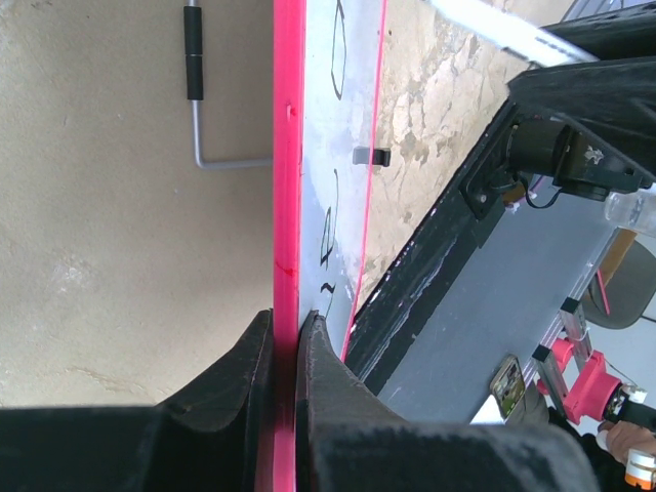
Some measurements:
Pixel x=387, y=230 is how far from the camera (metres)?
It's about 0.453 metres away.
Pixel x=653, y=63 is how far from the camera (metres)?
It's about 0.136 metres away.
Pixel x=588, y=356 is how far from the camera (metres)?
It's about 1.051 metres away.
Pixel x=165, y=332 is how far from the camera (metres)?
It's about 0.315 metres away.
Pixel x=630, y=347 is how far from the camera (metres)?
It's about 2.360 metres away.
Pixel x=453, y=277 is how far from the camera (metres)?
It's about 0.559 metres away.
